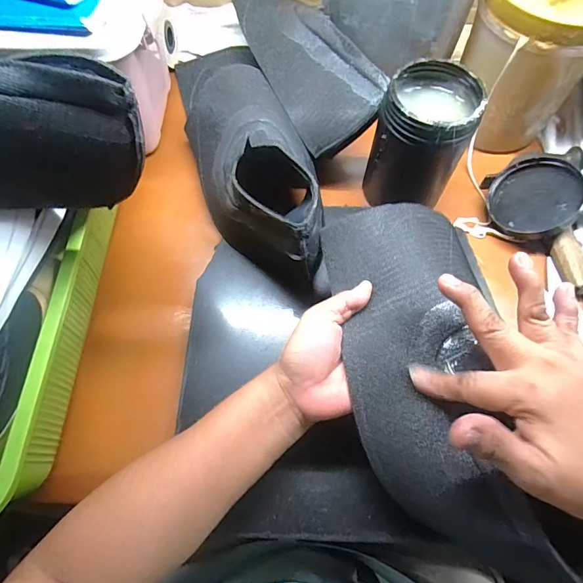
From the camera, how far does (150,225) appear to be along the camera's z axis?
465 millimetres

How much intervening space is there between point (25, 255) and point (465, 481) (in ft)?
1.15

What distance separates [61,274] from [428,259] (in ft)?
1.00

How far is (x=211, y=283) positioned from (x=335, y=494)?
233mm

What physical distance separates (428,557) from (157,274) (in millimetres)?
434

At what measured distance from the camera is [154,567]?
0.28 metres

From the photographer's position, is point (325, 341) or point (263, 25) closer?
point (325, 341)

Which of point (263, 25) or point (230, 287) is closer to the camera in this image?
point (230, 287)

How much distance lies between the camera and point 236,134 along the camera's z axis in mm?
401

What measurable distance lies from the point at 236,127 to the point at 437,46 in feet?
0.80

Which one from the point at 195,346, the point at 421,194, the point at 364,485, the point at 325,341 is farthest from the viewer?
the point at 421,194

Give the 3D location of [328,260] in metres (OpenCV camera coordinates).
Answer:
(0.033, -0.027, 0.344)

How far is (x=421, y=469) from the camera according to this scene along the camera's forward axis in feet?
0.91

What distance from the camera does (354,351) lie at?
308 mm

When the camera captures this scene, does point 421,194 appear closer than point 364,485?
No

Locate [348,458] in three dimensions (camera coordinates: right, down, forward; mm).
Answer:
(51, 147, 344)

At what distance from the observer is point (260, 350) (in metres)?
0.39

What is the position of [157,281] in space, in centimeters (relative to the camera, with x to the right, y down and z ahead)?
(-16.5, -1.2, 48.0)

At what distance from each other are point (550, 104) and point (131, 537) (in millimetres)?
591

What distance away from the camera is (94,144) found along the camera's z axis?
0.25 metres

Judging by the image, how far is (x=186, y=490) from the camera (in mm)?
278

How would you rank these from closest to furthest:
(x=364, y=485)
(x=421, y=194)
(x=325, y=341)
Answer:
(x=325, y=341) → (x=364, y=485) → (x=421, y=194)

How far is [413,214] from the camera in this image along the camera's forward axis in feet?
1.14
